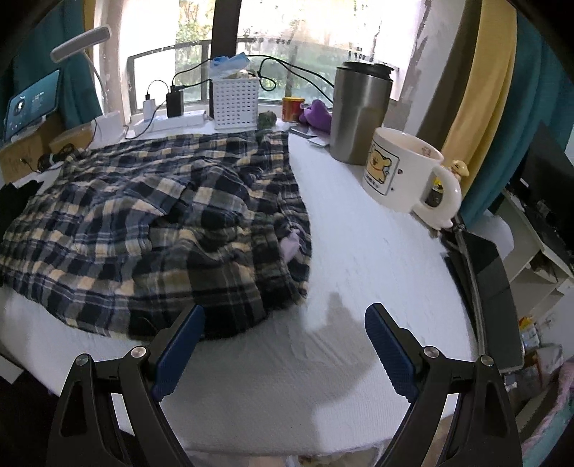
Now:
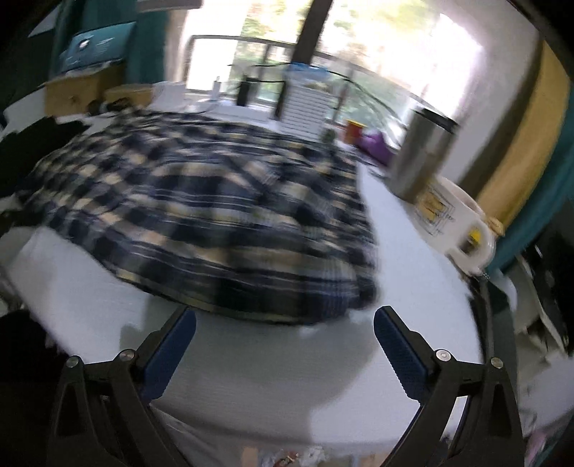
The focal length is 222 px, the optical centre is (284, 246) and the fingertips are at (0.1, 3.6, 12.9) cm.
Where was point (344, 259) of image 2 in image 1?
[247, 261]
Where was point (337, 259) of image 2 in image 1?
[237, 264]
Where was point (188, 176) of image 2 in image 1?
[106, 215]
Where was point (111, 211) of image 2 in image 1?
[57, 267]
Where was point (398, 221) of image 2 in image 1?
[346, 189]
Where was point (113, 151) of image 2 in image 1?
[54, 208]
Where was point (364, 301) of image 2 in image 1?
[283, 300]
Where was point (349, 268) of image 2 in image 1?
[251, 270]
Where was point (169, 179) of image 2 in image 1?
[95, 223]
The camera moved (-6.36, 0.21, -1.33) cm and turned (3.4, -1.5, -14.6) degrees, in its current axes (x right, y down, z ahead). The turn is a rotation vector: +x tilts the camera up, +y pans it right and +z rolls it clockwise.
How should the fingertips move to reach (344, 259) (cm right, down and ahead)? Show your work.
Same point in image 1: (247, 261)
Lens distortion: small
Corrected for the turn = (247, 261) rotated by (-3.4, 1.5, 14.6) degrees = (248, 265)
Disparity in x = 248 - 344 = -96 px
Pixels from centre = 248 - 284 = -36 px
Depth = (focal length * move right - pixels from centre * move ahead) / disparity = (222 * (-6.36) - (-36) * (-1.33)) / (-96) = (-1411.92 - 47.88) / (-96) = -1459.8 / (-96) = 15.2 cm
Right of the camera ≈ 4.3 cm
Down from the camera ≈ 0.9 cm
Offset = (right, down, depth) - fingertips = (4.3, 0.9, 15.2) - (0.1, 3.6, 12.9) = (4.2, -2.7, 2.3) cm
If I closed now, would that point be between the fingertips? no
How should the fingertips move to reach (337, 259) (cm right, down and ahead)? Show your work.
Same point in image 1: (237, 264)
Lens distortion: small
Corrected for the turn = (237, 264) rotated by (-3.4, 1.5, 14.6) degrees = (238, 265)
Disparity in x = 238 - 337 = -99 px
Pixels from centre = 238 - 284 = -46 px
Depth = (focal length * move right - pixels from centre * move ahead) / disparity = (222 * (-6.36) - (-46) * (-1.33)) / (-99) = (-1411.92 - 61.18) / (-99) = -1473.1 / (-99) = 14.9 cm
Right of the camera = (x - centre x) * depth / focal length = (337 - 284) * 14.9 / 222 = 3.6 cm
Down from the camera = (y - centre y) * depth / focal length = (259 - 246) * 14.9 / 222 = 0.9 cm
Offset = (right, down, depth) - fingertips = (3.6, 0.9, 14.9) - (0.1, 3.6, 12.9) = (3.5, -2.7, 2.0) cm
If I closed now, would that point be between the fingertips? no
